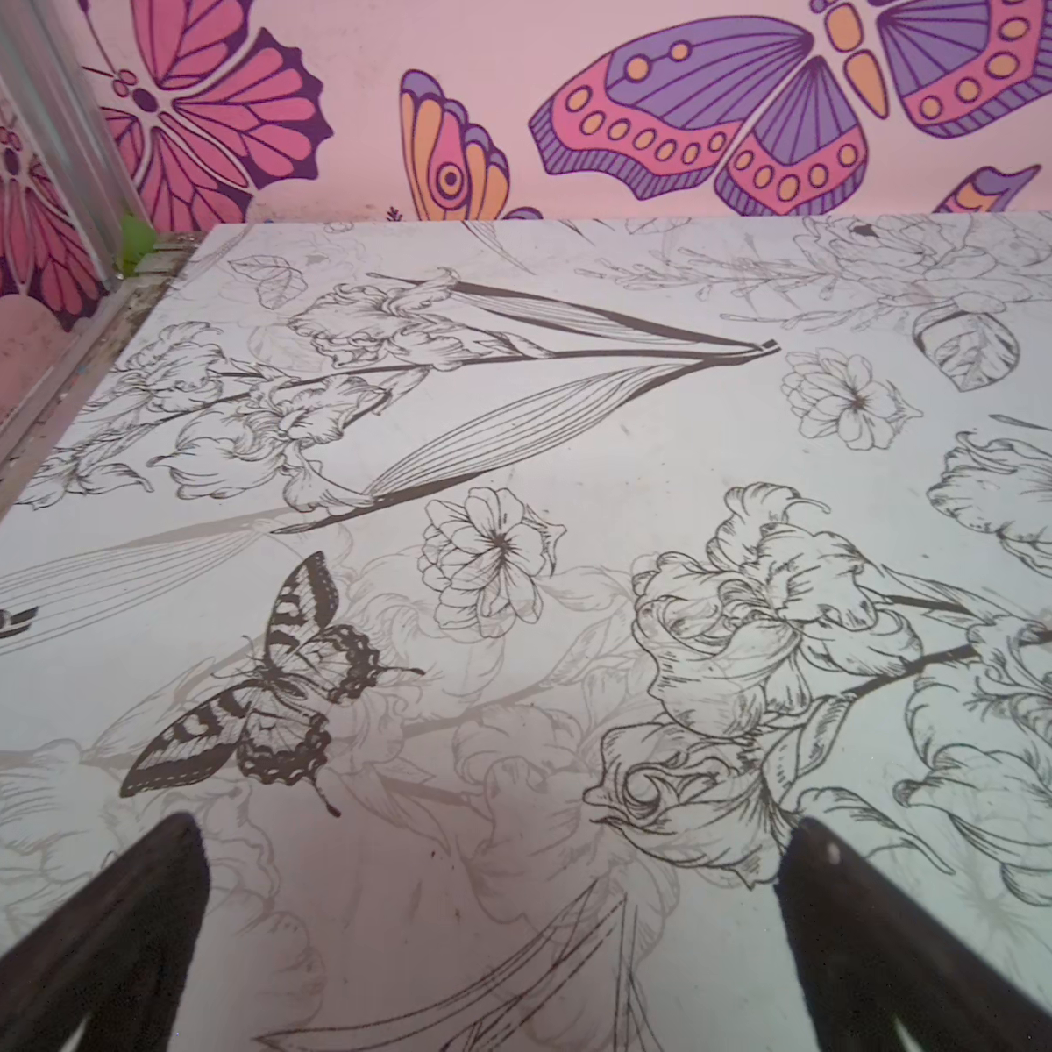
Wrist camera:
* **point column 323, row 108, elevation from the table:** 5.2 cm
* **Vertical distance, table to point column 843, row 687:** 0.0 cm
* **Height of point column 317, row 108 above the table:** 5.2 cm
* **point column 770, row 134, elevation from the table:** 3.2 cm
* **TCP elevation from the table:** 7.3 cm
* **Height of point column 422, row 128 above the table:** 4.0 cm
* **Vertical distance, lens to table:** 17.8 cm
